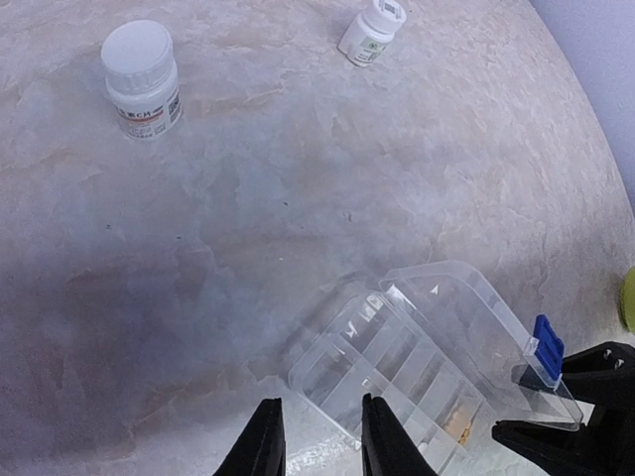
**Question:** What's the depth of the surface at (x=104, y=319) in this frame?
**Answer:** 13.4 centimetres.

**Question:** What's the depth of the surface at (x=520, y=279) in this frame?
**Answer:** 24.2 centimetres.

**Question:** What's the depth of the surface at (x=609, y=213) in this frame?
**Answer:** 35.9 centimetres.

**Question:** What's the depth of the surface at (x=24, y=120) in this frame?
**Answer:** 13.4 centimetres.

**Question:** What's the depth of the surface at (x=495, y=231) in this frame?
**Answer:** 24.2 centimetres.

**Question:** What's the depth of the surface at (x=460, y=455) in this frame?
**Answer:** 18.5 centimetres.

